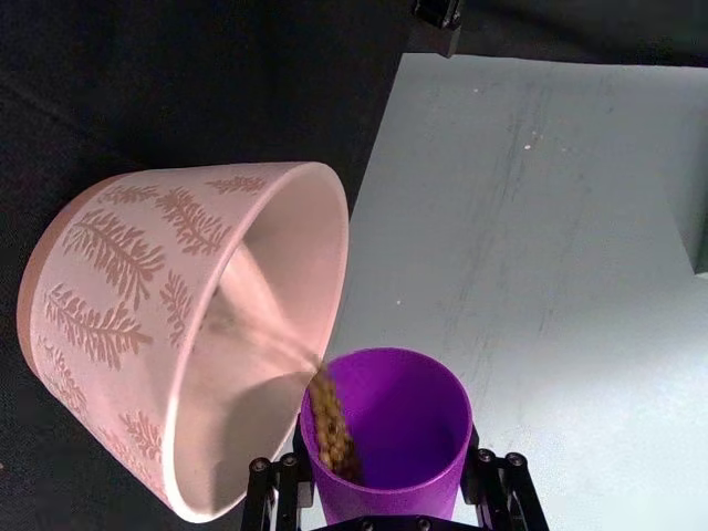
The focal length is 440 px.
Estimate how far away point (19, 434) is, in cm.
16.8
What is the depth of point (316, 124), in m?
0.332
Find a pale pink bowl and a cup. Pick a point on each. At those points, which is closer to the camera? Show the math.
Pale pink bowl: pixel (180, 290), depth: about 11.4 cm
Cup: pixel (406, 406), depth: about 16.5 cm
Comparison: 11.4 < 16.5
Closer: pale pink bowl
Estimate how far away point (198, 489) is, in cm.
15.5
